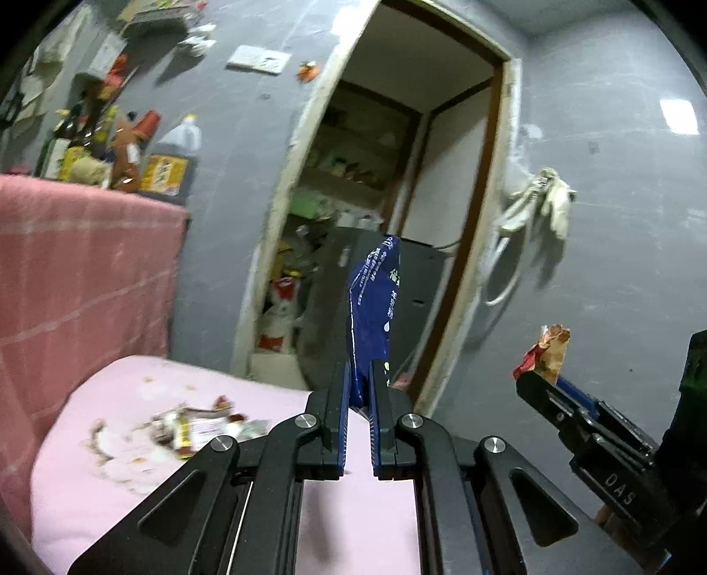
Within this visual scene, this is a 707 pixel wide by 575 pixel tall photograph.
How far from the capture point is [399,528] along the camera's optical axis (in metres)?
0.20

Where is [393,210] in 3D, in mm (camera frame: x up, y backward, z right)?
(665, -1982, 287)

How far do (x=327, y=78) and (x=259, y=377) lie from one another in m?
1.34

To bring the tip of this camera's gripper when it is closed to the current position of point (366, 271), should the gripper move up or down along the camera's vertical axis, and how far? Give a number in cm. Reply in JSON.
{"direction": "up", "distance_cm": 5.0}

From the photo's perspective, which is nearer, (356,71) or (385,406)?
(385,406)

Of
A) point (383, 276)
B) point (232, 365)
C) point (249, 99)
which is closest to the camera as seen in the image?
point (383, 276)

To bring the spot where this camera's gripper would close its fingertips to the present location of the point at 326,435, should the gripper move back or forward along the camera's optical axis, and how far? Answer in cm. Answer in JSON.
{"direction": "back", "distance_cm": 5.8}

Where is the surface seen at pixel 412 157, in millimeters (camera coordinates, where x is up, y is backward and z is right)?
(1099, -1898, 446)

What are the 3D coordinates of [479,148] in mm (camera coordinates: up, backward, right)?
(811, -1206, 675)

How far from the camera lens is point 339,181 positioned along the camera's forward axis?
191.7cm

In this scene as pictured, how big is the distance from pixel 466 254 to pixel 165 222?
955 mm

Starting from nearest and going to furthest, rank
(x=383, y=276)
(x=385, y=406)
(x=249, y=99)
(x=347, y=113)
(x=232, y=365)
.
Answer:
(x=385, y=406)
(x=383, y=276)
(x=249, y=99)
(x=232, y=365)
(x=347, y=113)

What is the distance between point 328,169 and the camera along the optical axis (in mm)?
1866

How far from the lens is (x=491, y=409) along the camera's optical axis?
821 mm

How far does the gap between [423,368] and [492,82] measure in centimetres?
138.9

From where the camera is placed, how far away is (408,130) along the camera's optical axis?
6.255 feet

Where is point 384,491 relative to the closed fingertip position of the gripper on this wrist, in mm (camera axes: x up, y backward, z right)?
(-185, -119, 34)

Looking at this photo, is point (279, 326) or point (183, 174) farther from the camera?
point (279, 326)

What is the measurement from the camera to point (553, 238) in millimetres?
721

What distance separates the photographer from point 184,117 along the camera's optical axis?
1.591ft

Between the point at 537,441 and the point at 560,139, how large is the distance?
1.06 meters

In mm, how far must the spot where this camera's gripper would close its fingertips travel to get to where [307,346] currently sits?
1386

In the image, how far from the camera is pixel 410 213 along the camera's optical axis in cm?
185.3

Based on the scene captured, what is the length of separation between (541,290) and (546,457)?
0.54 meters

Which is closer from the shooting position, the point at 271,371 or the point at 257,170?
the point at 257,170

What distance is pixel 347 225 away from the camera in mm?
1964

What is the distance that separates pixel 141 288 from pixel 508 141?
49.47 inches
